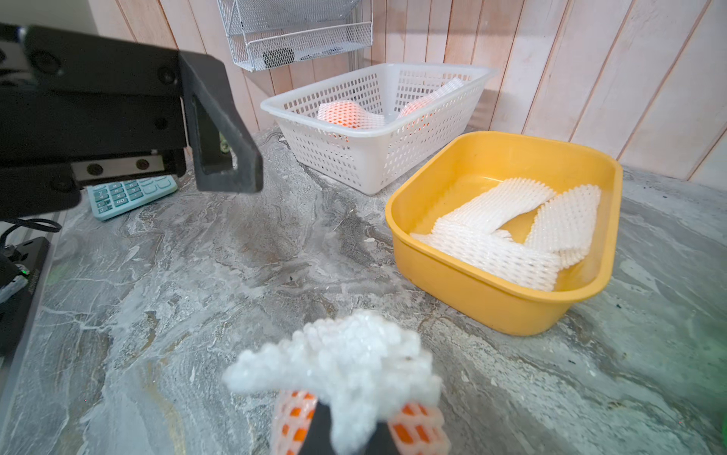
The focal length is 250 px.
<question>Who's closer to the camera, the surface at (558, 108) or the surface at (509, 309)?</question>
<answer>the surface at (509, 309)</answer>
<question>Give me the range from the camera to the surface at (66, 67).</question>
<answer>0.099 meters</answer>
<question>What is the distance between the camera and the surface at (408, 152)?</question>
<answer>0.363 meters</answer>
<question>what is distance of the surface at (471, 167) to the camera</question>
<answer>0.366 meters</answer>
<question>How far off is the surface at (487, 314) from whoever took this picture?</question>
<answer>0.196 meters</answer>
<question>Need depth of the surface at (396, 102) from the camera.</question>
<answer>0.593 meters</answer>
